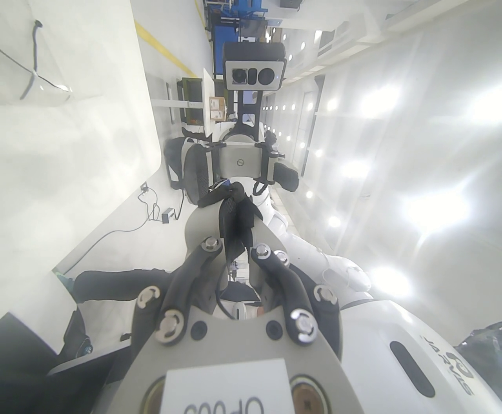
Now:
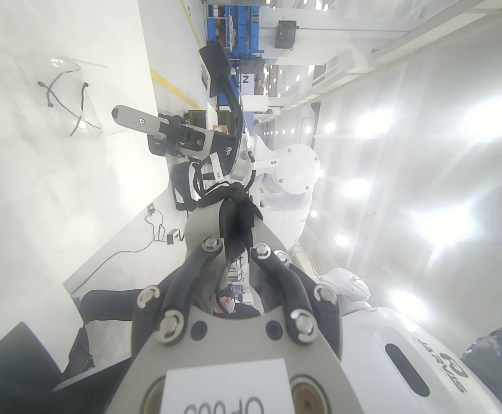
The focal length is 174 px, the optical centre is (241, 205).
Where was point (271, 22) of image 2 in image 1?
out of view
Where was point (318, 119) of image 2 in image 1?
[321, 95]
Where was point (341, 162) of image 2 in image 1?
[340, 143]
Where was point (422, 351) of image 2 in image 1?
[429, 351]
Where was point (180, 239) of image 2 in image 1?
[175, 218]
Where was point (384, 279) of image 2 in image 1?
[371, 259]
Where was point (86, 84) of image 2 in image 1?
[39, 24]
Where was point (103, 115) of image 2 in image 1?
[72, 74]
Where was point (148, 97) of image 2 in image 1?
[132, 59]
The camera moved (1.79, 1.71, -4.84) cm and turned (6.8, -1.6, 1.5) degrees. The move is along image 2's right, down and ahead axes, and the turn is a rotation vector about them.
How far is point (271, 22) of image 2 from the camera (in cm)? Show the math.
In image 1: out of view, so can't triangulate
Depth ~ 456.2 cm
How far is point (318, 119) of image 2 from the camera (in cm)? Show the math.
In image 1: (321, 95)
Lens distortion: small
Corrected for the turn = (321, 95) rotated by (-6.8, 1.6, -1.5) degrees = (319, 119)
Parallax in x = 319 - 318 = 1 px, too small to triangulate
Depth ~ 571.2 cm
